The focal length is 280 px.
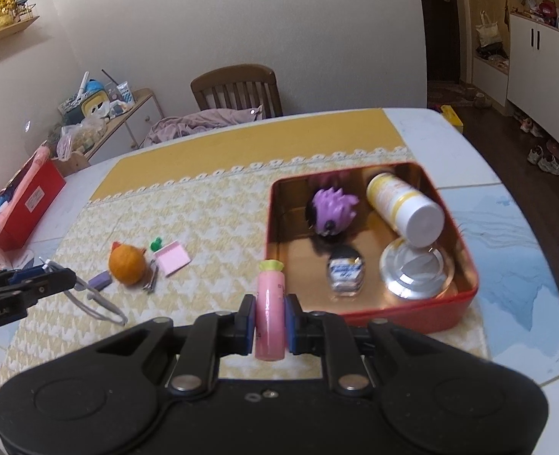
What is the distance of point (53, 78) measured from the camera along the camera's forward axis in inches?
32.52

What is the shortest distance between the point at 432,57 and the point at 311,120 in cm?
265.6

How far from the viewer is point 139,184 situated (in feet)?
1.780

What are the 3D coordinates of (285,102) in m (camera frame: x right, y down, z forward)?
(0.030, -0.572, 1.219)

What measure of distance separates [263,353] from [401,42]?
4.323ft

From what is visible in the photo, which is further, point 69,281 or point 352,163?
point 352,163

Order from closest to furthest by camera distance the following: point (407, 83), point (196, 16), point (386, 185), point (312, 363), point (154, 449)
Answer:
point (154, 449)
point (312, 363)
point (386, 185)
point (196, 16)
point (407, 83)

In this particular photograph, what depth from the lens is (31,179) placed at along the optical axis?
0.549 metres

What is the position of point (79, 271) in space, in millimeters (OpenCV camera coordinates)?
(-344, 73, 398)

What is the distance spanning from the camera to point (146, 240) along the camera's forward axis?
411 millimetres

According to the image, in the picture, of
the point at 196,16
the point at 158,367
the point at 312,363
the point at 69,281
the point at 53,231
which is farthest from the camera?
the point at 196,16

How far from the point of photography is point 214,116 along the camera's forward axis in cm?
106.0

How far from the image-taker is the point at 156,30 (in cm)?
94.2

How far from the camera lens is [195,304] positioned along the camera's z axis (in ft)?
1.012

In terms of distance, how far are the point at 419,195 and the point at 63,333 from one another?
49.4 centimetres

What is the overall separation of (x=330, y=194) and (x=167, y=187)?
332 mm

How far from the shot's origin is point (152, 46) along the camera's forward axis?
0.996m

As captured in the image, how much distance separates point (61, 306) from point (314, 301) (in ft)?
1.311

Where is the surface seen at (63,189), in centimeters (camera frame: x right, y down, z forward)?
(-67.4, -12.6, 69.6)

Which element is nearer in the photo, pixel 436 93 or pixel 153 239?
pixel 153 239

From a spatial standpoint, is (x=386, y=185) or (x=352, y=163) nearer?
(x=386, y=185)

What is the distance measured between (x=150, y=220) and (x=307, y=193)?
10.66 inches

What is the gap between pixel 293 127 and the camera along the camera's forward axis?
0.550m
